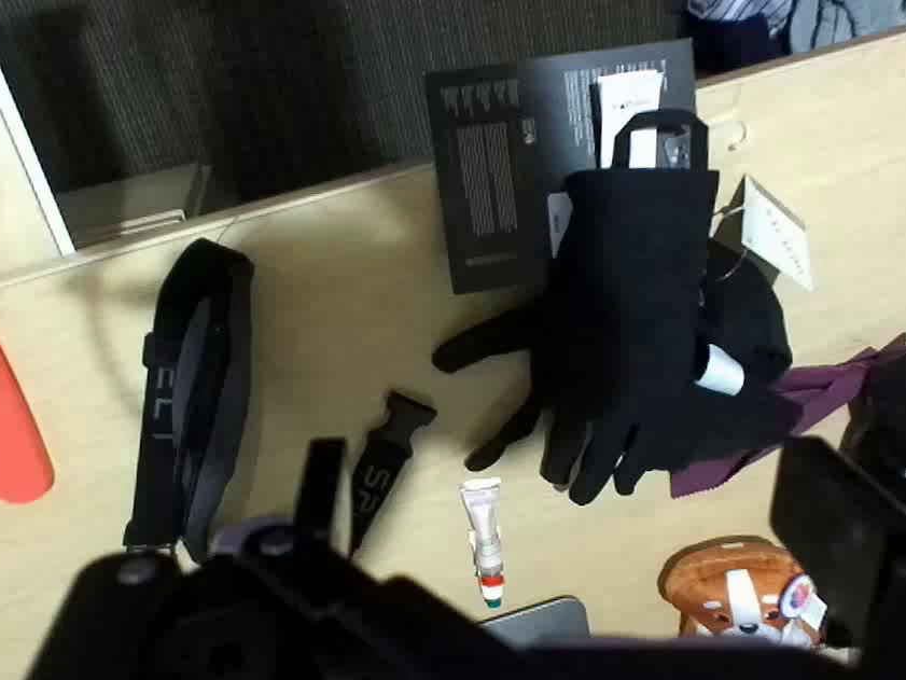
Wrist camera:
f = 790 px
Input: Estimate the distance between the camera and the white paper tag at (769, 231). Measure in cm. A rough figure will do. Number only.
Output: 50
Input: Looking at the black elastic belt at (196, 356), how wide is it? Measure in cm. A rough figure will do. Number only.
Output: 6
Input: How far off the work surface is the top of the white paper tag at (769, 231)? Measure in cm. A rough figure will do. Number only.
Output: 2
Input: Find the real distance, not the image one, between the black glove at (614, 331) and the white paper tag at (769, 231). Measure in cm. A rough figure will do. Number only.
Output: 13
